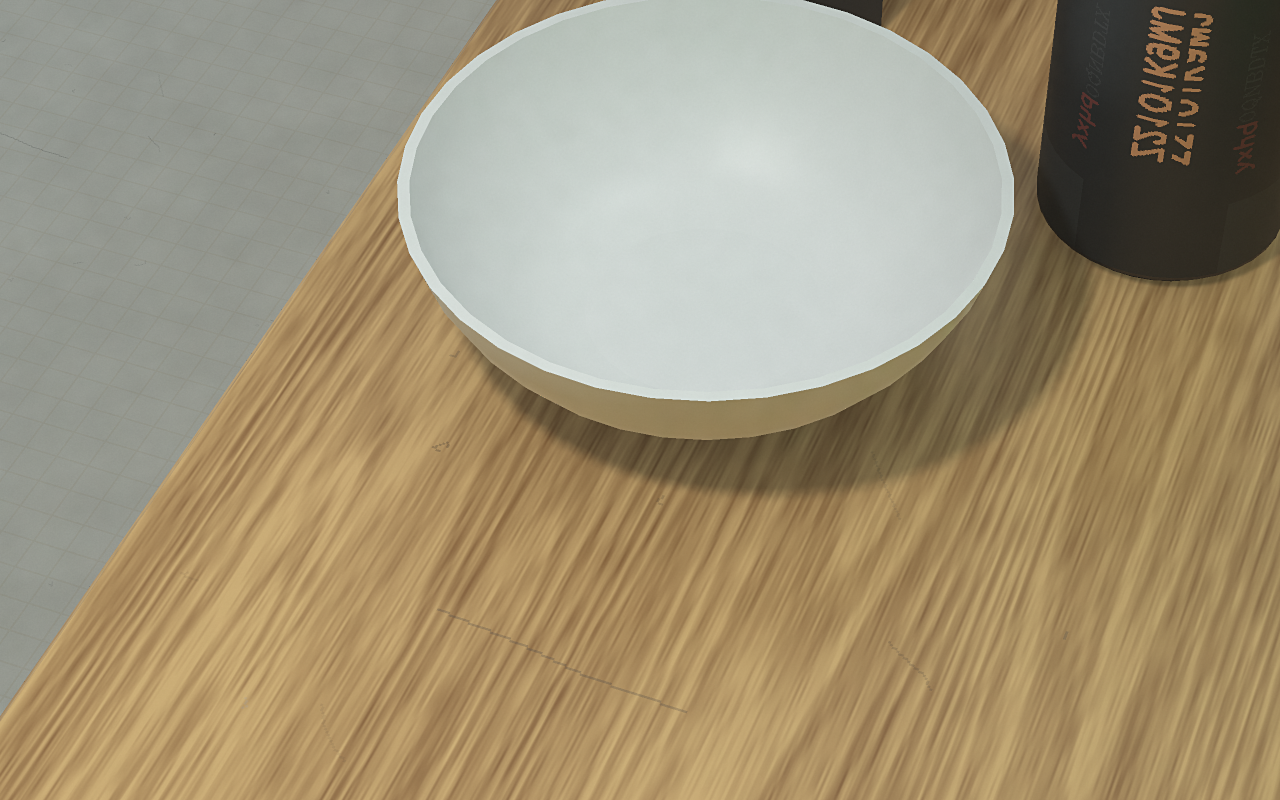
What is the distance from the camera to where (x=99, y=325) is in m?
1.638

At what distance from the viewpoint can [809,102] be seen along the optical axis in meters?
0.771

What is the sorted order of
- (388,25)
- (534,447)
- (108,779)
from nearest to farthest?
(108,779) < (534,447) < (388,25)

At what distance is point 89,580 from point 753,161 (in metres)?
0.811

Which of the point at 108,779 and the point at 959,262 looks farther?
the point at 959,262

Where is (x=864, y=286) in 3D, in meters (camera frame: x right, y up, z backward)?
(0.058, 0.029, -0.750)

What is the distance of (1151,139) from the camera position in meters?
0.722

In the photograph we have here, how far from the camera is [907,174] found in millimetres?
754

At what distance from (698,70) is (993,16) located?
0.357ft

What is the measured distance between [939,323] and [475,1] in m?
1.197

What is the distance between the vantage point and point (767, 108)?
775 millimetres

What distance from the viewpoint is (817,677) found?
668 mm

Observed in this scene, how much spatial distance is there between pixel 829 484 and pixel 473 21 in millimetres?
1156

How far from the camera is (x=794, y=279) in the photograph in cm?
75.5

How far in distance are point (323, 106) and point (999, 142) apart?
1.089 metres

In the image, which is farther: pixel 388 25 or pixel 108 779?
pixel 388 25

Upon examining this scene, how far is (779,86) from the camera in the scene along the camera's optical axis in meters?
0.773

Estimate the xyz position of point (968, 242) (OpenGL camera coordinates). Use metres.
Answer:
(0.082, 0.039, -0.725)

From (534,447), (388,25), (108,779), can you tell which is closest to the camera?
(108,779)

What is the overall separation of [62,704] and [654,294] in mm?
189

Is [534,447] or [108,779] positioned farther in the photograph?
[534,447]

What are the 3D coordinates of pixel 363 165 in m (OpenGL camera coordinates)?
(-0.165, 0.140, -1.731)

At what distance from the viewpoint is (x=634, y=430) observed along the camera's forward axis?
69.2 cm
